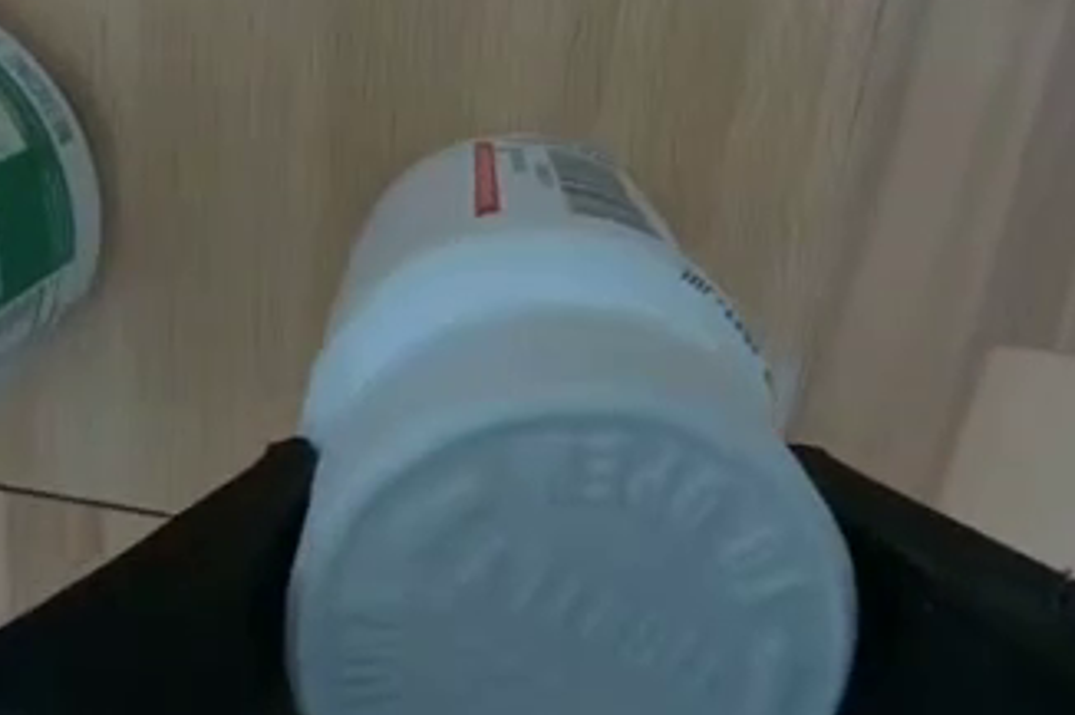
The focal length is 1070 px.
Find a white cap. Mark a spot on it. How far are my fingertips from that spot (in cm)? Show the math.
Where the fingertips would meet: pixel (561, 507), depth ≈ 11.0 cm
White cap: pixel (568, 621), depth ≈ 8.0 cm
Ahead = object depth - fingertip depth = 8.0 - 11.0 = -3.0 cm
Right of the fingertips ≈ -0.2 cm
Down from the fingertips ≈ 0.3 cm
Distance = sqrt(ahead^2 + right^2 + down^2) = sqrt((-3.0)^2 + (-0.2)^2 + 0.3^2) = 3.0 cm
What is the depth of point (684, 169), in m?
0.161
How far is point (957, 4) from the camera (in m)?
0.189
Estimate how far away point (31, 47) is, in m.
0.168
